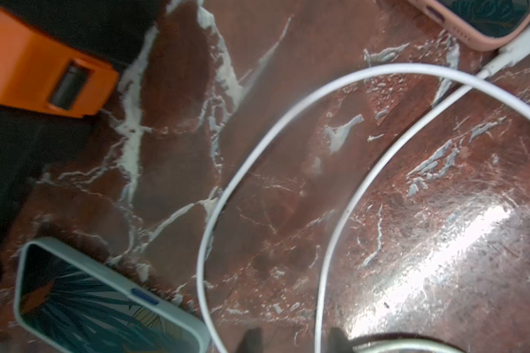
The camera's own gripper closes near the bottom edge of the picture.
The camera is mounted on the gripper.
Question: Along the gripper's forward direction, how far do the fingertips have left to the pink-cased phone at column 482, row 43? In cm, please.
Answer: 7.5 cm

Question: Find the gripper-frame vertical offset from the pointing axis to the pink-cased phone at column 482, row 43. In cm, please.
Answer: up by 10.0 cm

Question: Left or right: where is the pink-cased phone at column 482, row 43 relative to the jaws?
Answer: right

